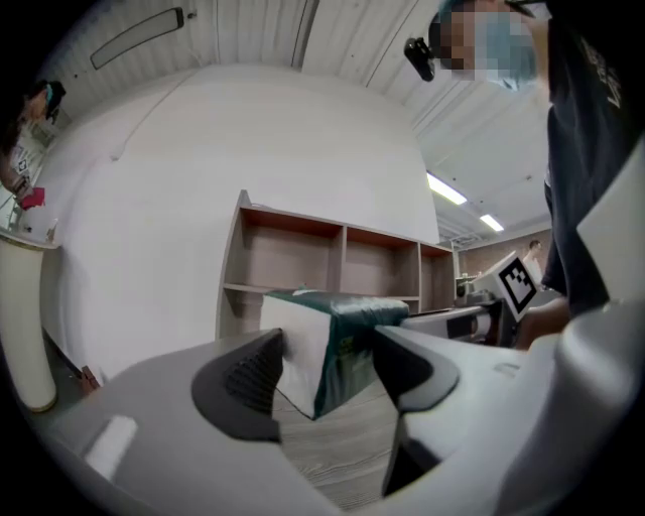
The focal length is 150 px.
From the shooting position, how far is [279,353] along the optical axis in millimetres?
104

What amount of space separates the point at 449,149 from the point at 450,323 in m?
2.342

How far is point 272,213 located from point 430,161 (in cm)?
229.7

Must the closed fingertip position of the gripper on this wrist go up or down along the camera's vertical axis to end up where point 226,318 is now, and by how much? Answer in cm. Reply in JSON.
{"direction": "down", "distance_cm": 11.3}

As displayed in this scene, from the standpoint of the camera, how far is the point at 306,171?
1.936ft

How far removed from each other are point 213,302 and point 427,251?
85.1 centimetres

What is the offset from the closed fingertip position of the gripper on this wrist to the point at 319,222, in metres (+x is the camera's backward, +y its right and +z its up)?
(-0.322, -0.020, 0.152)

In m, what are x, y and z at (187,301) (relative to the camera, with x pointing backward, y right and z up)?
(-0.383, -0.440, -0.148)

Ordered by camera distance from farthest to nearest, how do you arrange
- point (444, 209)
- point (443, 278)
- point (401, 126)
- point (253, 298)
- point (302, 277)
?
point (444, 209), point (401, 126), point (443, 278), point (302, 277), point (253, 298)

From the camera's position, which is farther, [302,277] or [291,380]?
[302,277]

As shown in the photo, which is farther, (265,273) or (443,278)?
(443,278)

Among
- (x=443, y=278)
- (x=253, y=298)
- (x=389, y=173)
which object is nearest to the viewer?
(x=253, y=298)

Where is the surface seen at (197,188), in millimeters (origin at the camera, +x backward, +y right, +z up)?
(-453, -486, 257)

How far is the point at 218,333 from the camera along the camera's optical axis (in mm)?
299

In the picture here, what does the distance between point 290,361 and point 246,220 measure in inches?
17.79

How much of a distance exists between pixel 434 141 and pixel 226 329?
2.394m

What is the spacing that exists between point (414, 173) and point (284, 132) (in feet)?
2.617

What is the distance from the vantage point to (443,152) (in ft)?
4.584

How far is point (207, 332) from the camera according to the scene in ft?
1.254

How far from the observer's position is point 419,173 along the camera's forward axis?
835mm

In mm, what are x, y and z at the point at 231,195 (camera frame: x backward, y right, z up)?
(-486, -341, 225)

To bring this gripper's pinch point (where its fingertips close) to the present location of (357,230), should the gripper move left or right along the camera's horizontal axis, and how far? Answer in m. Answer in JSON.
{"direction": "right", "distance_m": 0.096}

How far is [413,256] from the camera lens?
1.738ft

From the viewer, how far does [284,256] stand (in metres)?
0.507

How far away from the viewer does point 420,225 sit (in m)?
0.729

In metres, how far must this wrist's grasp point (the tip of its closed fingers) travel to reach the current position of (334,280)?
0.350

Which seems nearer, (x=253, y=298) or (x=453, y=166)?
(x=253, y=298)
